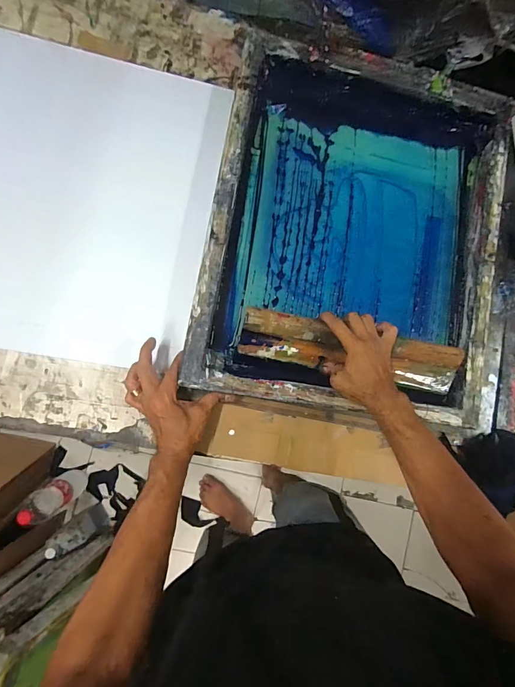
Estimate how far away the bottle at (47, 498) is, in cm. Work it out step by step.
Endpoints: (16, 523), (87, 473)
True size ≈ 25.6 cm
Size in the image = √((87 − 16)² + (523 − 473)²) = 87 px
Focal length ≈ 360 px
Distance = focal length × true size ÷ size in the image = 360 × 25.6 ÷ 87 = 105.9 cm
